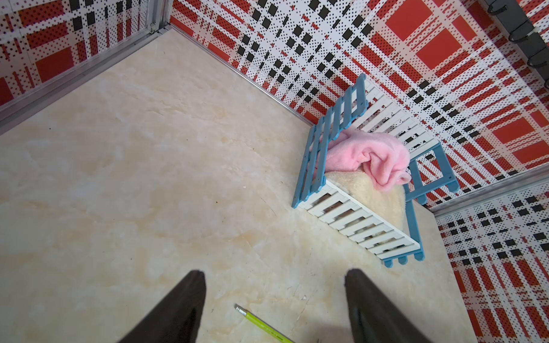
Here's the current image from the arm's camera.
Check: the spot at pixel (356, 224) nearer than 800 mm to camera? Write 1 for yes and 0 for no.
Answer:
1
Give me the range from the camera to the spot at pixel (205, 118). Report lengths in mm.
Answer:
Approx. 452 mm.
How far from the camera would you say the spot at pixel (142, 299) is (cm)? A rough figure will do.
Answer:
Approx. 26 cm.
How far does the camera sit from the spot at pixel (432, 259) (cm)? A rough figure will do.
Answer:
Approx. 69 cm.
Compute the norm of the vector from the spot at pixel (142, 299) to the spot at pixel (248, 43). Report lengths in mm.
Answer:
Approx. 596 mm.
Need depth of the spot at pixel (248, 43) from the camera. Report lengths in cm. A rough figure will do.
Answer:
Approx. 58 cm.
